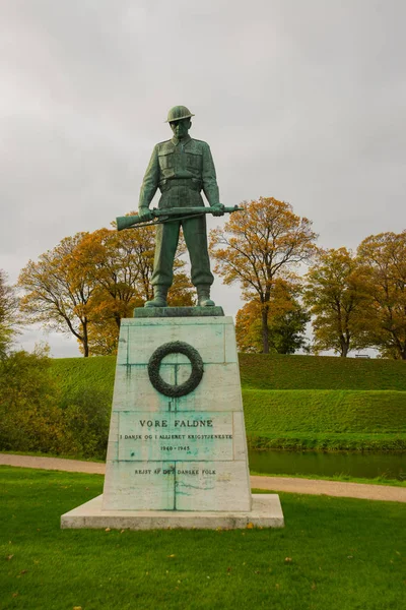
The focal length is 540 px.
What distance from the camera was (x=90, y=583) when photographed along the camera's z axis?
4902mm

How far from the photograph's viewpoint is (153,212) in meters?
8.48

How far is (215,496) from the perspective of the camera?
7.05 metres

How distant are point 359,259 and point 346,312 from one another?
5.35 m

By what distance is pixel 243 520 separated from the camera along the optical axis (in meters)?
6.70

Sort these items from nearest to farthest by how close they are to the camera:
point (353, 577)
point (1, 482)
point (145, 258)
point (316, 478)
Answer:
1. point (353, 577)
2. point (1, 482)
3. point (316, 478)
4. point (145, 258)

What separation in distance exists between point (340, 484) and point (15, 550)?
890 cm

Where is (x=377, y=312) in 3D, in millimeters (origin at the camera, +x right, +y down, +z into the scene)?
(13386, 585, 41188)

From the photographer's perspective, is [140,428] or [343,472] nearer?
[140,428]

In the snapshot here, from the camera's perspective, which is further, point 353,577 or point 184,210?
point 184,210

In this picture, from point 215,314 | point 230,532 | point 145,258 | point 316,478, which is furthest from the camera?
point 145,258

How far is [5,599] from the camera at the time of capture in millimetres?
4555

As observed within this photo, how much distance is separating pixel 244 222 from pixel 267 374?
10.8m

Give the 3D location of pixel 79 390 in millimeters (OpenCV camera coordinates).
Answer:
(-5228, 3636, 22703)

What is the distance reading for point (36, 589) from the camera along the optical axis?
15.7 ft

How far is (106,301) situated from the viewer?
3494 cm

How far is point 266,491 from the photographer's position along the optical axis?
10844 mm

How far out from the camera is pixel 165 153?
28.5 ft

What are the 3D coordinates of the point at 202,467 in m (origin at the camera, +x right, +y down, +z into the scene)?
(-0.01, 2.16, 7.16)

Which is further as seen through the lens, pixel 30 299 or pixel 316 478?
pixel 30 299

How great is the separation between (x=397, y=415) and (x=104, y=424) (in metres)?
13.8

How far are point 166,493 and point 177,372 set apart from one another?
1604 millimetres

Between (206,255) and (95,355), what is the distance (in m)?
33.2
